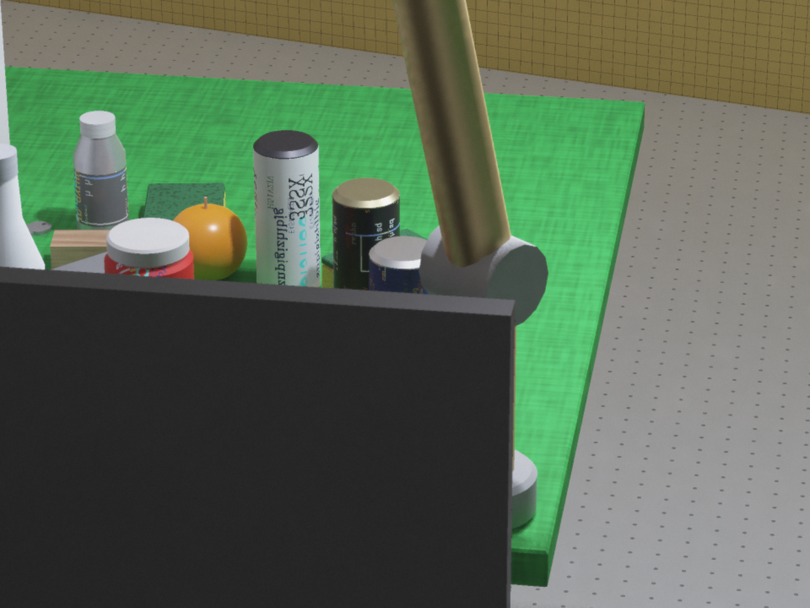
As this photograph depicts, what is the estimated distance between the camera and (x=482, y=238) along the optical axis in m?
2.000

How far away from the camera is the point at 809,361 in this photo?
4.359 metres

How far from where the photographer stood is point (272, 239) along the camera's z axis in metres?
2.411

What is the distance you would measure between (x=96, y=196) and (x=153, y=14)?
10.354 ft

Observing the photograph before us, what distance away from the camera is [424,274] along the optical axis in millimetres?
2043

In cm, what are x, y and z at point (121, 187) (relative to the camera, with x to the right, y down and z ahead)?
(-24.4, -10.0, 252.8)

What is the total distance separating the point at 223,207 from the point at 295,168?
10.7cm

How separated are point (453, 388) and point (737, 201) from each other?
3.286 metres

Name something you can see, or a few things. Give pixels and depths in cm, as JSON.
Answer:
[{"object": "bottle", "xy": [99, 174], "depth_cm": 251.2}]

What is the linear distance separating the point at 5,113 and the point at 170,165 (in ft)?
0.942

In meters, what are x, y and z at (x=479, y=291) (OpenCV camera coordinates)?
(0.051, -0.008, 2.006)

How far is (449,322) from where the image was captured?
1.624 metres

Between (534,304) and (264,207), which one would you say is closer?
(534,304)

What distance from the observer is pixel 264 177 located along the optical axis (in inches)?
94.12

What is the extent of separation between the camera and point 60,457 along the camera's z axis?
170.0cm

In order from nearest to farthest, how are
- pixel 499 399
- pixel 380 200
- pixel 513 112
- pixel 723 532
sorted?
1. pixel 499 399
2. pixel 380 200
3. pixel 513 112
4. pixel 723 532

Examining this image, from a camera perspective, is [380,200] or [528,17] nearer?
[380,200]

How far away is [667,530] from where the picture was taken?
154.18 inches
